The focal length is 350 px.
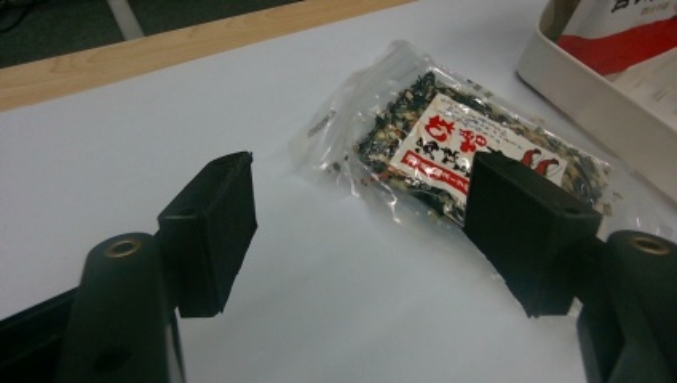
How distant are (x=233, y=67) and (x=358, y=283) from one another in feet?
0.706

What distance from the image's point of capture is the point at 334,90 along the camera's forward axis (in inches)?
12.01

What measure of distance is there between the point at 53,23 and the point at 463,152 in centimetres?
162.6

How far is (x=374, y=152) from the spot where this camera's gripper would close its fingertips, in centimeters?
15.0

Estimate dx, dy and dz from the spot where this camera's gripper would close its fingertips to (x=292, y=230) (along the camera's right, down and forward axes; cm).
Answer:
(-3.5, 3.0, 12.0)

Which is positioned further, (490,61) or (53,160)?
(490,61)

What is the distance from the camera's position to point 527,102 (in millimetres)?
335

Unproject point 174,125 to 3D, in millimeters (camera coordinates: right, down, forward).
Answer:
(-124, -50, 261)

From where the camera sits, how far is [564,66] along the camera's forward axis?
304 millimetres

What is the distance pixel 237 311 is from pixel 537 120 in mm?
292

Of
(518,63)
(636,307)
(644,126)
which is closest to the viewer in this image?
(636,307)

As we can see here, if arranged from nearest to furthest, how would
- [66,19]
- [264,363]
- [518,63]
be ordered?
[264,363]
[518,63]
[66,19]

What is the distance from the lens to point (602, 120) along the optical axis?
297 mm

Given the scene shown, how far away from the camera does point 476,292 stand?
0.729 ft

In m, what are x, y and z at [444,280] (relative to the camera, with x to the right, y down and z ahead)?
(0.069, 0.057, 0.224)

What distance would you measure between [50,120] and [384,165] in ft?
0.795

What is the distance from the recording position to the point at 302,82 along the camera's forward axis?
0.306 meters

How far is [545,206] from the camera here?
76 millimetres

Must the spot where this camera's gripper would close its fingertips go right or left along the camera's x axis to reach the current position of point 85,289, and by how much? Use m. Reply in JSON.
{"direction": "left", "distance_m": 0.050}

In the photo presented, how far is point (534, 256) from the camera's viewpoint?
0.262 ft

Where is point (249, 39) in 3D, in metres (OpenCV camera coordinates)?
(-0.091, -0.157, 0.355)

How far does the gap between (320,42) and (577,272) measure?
0.319 metres

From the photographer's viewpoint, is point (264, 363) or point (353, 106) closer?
point (264, 363)

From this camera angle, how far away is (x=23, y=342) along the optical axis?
0.061 meters

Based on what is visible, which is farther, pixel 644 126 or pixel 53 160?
pixel 644 126

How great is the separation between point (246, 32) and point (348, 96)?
152 millimetres

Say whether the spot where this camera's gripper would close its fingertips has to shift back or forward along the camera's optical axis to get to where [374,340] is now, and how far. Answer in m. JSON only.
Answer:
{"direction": "forward", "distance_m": 0.090}
